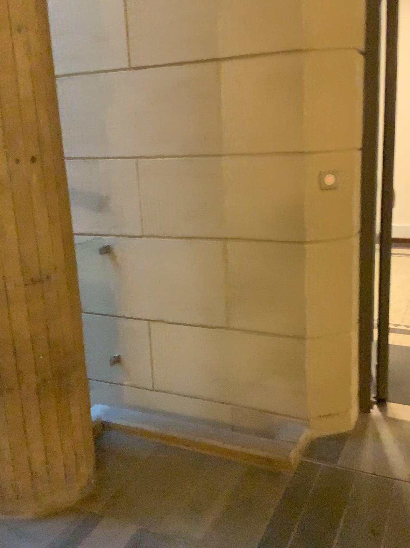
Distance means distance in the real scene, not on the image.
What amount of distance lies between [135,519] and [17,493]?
48 cm

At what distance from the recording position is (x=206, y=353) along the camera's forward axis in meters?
2.76

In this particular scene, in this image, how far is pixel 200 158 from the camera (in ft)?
8.19

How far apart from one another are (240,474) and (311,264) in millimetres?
943

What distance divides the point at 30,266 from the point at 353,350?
153 centimetres

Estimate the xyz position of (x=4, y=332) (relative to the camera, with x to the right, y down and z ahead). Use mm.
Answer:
(-722, 209, 2024)

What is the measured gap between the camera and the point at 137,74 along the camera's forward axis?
2.52 meters

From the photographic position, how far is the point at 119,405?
304cm

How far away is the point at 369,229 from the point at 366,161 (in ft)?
1.05

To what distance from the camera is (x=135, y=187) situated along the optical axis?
8.83 feet

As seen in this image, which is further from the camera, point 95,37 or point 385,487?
point 95,37

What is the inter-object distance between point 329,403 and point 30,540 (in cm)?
140

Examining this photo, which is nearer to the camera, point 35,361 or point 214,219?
point 35,361

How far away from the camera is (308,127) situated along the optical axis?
228 cm

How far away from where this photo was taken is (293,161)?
2.32m

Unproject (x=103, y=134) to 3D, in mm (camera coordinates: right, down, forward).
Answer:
(-490, -673, 2688)

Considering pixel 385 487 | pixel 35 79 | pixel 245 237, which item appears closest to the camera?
pixel 35 79

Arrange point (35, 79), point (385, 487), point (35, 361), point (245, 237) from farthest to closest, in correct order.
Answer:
1. point (245, 237)
2. point (385, 487)
3. point (35, 361)
4. point (35, 79)

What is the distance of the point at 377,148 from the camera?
2.48 m

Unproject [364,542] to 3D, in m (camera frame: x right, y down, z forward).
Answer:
(0.56, 0.94, 1.97)

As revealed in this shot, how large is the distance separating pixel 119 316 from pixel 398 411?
1.50 meters

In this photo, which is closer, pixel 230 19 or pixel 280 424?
pixel 230 19

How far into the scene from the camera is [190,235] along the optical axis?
103 inches
